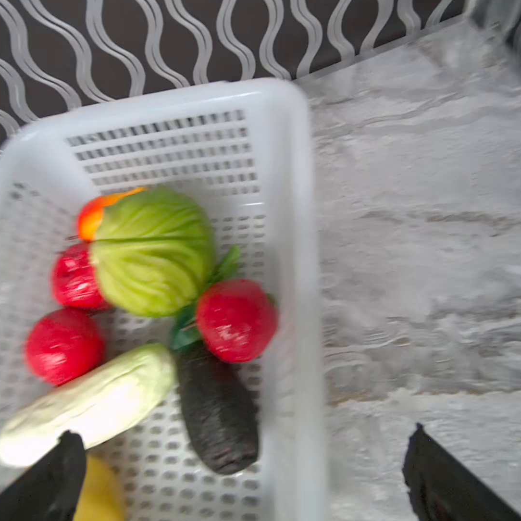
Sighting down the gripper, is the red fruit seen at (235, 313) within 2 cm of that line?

nope

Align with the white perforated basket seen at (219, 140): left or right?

left

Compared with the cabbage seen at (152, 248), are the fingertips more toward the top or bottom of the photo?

bottom

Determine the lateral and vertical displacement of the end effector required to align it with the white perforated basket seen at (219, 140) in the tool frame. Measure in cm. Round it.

2 cm to the left and 5 cm up

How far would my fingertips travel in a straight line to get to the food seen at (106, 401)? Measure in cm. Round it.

roughly 17 cm

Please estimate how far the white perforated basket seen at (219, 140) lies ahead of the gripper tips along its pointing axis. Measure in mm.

roughly 233 mm

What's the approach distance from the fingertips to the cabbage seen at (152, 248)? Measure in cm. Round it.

roughly 15 cm

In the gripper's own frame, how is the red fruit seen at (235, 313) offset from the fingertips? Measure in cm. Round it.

1 cm to the left, 4 cm down and 12 cm forward

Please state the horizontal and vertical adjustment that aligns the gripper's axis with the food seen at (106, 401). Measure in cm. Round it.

10 cm to the left and 9 cm down

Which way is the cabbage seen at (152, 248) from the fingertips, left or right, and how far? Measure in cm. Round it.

6 cm to the left

